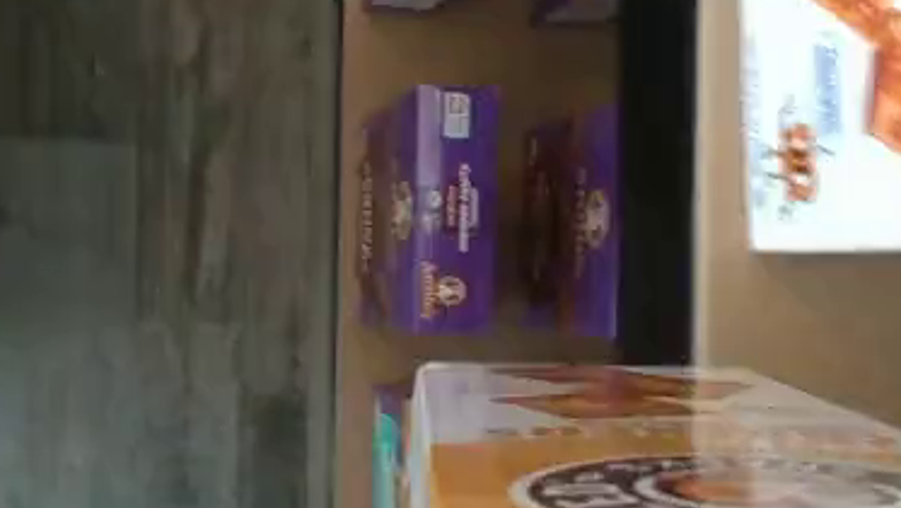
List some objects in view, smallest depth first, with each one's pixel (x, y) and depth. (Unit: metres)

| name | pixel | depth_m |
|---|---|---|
| purple box | [426, 226] | 0.803 |
| purple box | [568, 255] | 0.907 |

